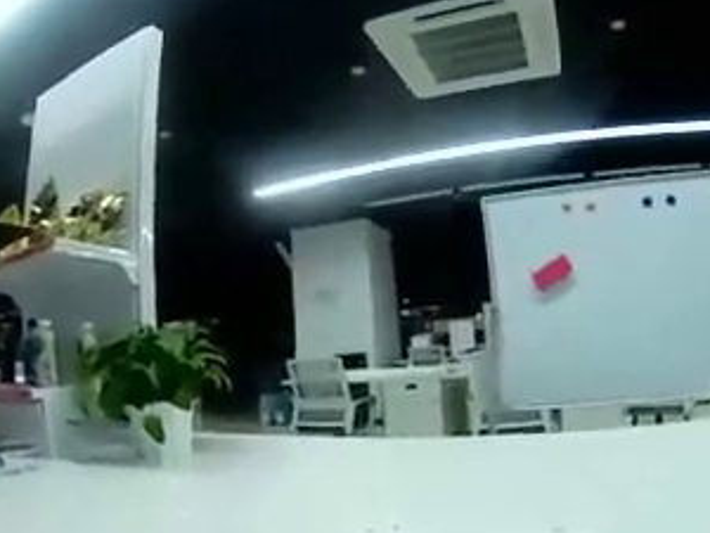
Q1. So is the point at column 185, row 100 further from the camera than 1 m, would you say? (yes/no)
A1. Yes.

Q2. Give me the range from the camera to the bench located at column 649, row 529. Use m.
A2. 0.44 m from the camera.

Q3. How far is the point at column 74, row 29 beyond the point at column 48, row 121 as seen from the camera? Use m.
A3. 0.53 m behind.

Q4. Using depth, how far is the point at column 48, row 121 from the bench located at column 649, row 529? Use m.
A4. It comes to 2.19 m.

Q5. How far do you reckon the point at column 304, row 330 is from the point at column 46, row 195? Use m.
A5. Just about 4.76 m.

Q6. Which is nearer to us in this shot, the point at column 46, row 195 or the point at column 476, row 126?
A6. The point at column 46, row 195 is closer to the camera.

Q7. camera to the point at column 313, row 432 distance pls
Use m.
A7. 3.53 m.

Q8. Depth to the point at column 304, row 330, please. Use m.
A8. That's 5.80 m.

